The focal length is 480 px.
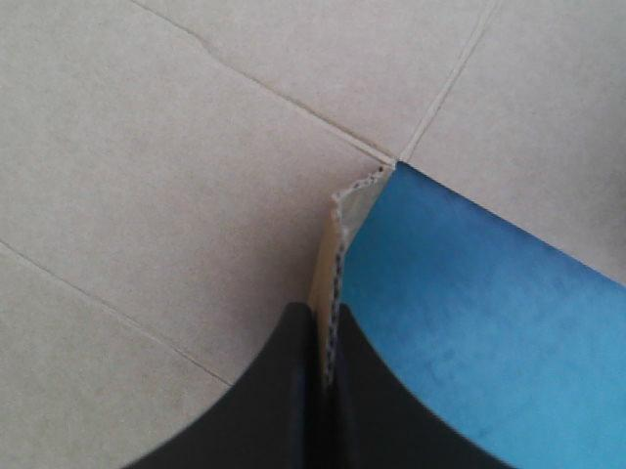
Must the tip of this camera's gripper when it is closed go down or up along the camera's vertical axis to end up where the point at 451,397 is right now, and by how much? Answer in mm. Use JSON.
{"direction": "down", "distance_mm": 36}

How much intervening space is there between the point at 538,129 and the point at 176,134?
4.92 inches

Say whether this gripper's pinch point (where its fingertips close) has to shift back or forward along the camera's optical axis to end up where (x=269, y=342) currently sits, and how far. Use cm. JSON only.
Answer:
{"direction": "back", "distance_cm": 2.5}

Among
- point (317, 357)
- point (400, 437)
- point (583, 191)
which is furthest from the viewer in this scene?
point (583, 191)

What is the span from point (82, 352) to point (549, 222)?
0.18 meters

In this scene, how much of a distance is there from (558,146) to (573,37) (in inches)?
1.37

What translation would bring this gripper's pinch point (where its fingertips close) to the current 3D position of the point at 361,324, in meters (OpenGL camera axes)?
(0.017, -0.010, -0.056)

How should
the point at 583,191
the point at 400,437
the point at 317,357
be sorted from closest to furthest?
1. the point at 400,437
2. the point at 317,357
3. the point at 583,191

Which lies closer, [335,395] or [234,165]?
[335,395]

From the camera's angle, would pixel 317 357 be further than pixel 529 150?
No

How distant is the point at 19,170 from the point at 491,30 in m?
0.18

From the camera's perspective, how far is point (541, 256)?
6.60 inches

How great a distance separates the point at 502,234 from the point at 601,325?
47mm

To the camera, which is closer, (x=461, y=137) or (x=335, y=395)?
(x=335, y=395)

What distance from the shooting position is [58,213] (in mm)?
184

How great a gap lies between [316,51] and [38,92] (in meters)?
0.10

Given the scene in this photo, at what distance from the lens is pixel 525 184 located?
0.541 ft

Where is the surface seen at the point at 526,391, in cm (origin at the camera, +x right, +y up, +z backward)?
(7.7, -6.5, -17.5)

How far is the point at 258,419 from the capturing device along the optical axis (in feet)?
0.23

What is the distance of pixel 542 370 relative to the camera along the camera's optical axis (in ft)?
0.57

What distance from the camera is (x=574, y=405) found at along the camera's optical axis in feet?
0.57

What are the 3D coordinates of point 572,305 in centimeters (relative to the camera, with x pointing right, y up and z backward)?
(9.0, -3.2, -16.9)

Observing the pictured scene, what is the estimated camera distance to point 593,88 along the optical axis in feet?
0.52

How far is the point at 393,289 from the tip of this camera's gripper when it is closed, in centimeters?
6.0

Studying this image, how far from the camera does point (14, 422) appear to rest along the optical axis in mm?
198

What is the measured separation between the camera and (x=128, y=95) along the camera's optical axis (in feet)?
0.57

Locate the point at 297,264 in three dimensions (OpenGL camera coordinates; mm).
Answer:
(-5, -19, -177)
